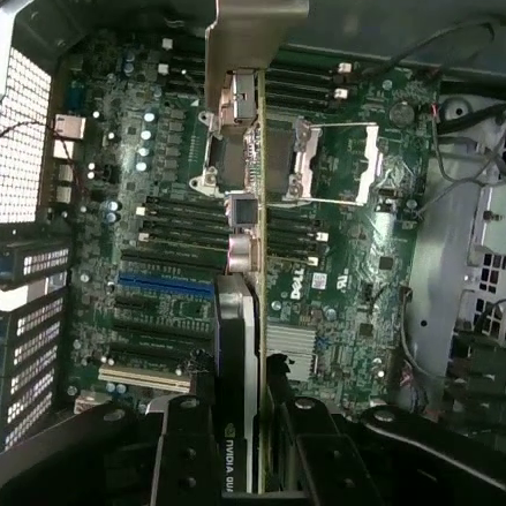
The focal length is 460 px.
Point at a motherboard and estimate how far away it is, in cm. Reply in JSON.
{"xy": [346, 155], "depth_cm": 38.0}
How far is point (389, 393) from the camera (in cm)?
38.9
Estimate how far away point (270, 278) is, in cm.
38.7
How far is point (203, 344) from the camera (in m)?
0.390
